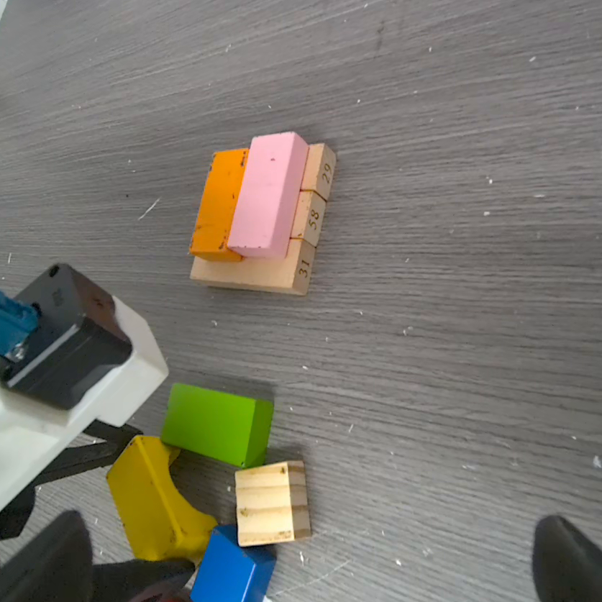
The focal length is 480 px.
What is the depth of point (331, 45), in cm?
29.7
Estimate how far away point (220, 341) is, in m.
0.275
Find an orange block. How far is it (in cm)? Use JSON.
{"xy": [227, 166], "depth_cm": 27.1}
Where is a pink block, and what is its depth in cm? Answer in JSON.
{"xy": [270, 188], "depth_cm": 24.7}
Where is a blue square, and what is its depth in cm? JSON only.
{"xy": [232, 574], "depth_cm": 21.0}
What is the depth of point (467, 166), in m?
0.224
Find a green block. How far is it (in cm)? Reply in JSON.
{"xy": [218, 424], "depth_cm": 23.8}
